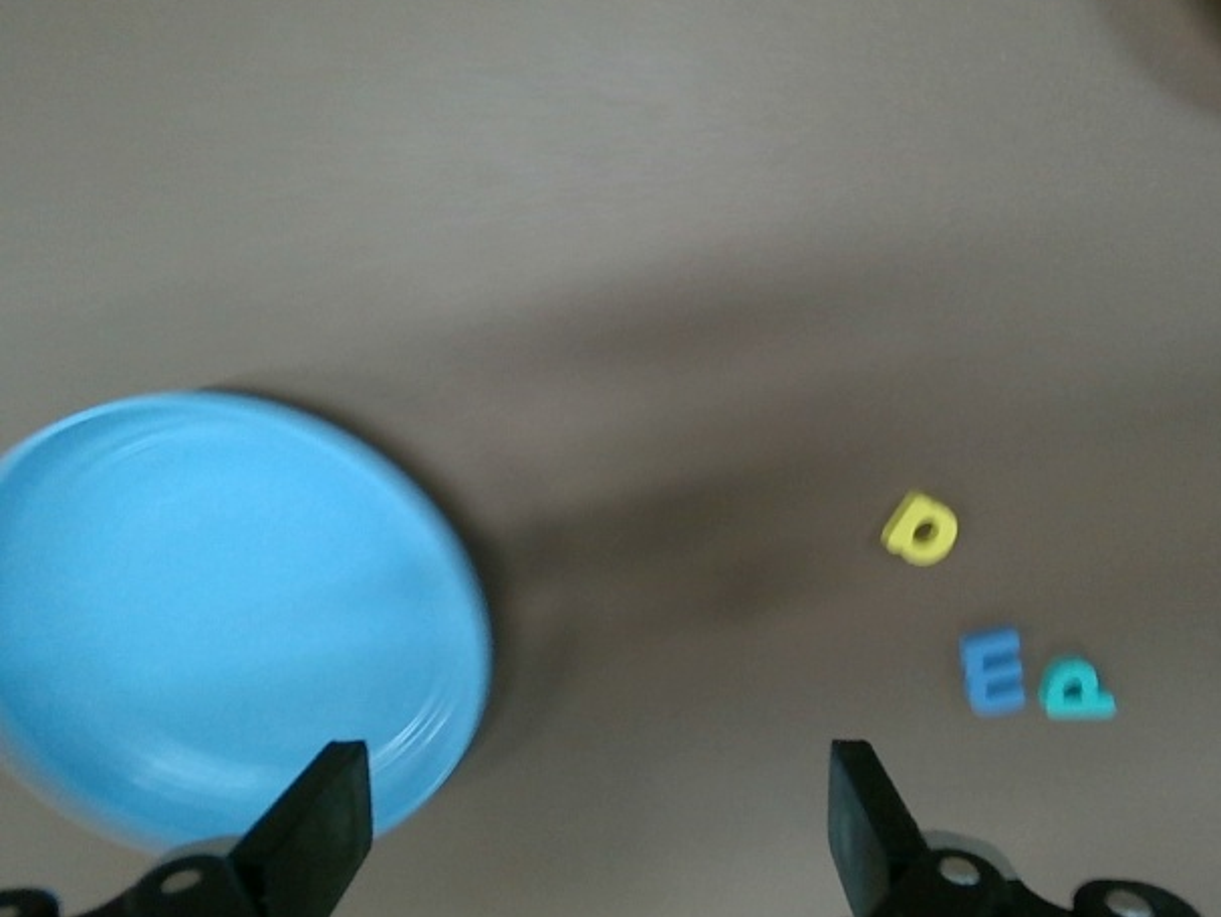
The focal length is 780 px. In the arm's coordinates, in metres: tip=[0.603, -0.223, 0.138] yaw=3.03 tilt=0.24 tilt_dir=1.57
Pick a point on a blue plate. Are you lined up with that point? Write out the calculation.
Blue plate: at (202, 615)
Spot straight below the gripper: (613, 496)
Gap right in the image ~ -0.164 m
Gap up in the image ~ -0.043 m
Image right, in the arm's axes = (cos(yaw), sin(yaw)) = (cos(3.03), sin(3.03)) = (-0.994, 0.111)
Image up, in the arm's axes = (-sin(yaw), cos(yaw)) = (-0.111, -0.994)
Move = gap right * image right + gap up * image up = -0.164 * (-0.994, 0.111) + (-0.043) * (-0.111, -0.994) = (0.168, 0.025) m
New position = tip + move = (0.603, -0.223) + (0.168, 0.025) = (0.771, -0.198) m
Distance to move = sqrt(0.168**2 + 0.025**2) = 0.170 m
Lined up (within 0.02 m)? 0.170 >= 0.02, so no
